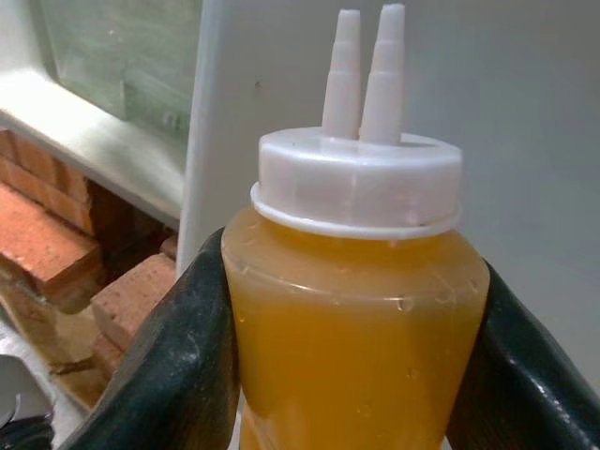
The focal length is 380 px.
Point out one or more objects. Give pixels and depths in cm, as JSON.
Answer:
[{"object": "white twin-nozzle cap", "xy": [361, 172], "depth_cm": 5.5}]

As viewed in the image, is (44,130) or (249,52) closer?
(249,52)

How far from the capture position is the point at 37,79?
0.505m

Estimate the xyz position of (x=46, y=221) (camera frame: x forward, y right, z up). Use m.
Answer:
(0.576, -0.382, 0.000)

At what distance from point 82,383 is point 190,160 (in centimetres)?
44.3

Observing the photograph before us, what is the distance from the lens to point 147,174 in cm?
44.6

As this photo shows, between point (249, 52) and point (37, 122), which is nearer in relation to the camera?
point (249, 52)

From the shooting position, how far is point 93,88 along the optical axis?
0.494 meters

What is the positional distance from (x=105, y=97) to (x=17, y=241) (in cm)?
25.0

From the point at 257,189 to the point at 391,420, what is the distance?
0.045m

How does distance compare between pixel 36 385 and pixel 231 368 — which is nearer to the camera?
pixel 231 368

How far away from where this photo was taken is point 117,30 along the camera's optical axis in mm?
433

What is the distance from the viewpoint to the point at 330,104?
0.063 metres

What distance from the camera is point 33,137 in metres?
0.463

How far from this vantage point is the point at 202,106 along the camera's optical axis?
0.142 m

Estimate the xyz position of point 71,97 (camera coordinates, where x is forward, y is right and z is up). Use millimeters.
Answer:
(505, -302, 166)

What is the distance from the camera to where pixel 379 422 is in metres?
0.061

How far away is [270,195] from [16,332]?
2.067ft
